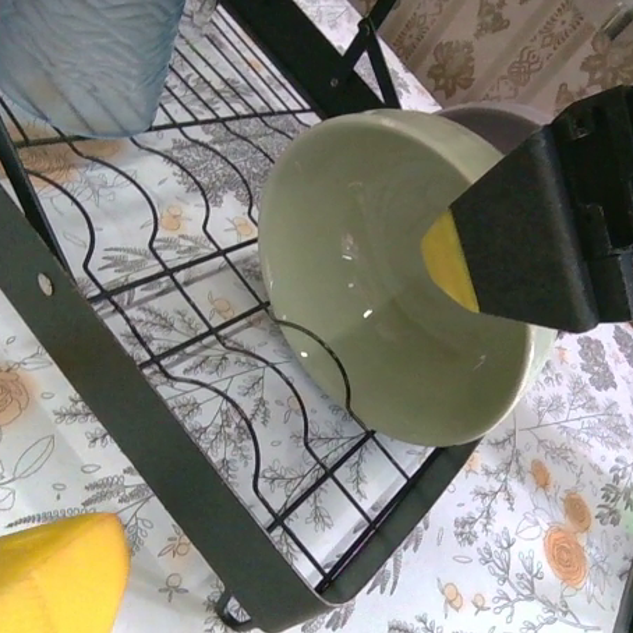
Q: Is the Euclidean distance from the gripper fingertips to the dish rack located at (116,398) at most 9 cm? Format: JSON
A: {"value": false}
Q: Would getting the cream-green bowl located at (353,251) to the dish rack located at (116,398) involve moving it closer to the camera or farther from the camera? Format: JSON
A: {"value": "closer"}
Q: Need to move the gripper toward the cream-green bowl located at (353,251) — which way sideways should it go? Format: JSON
A: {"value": "left"}
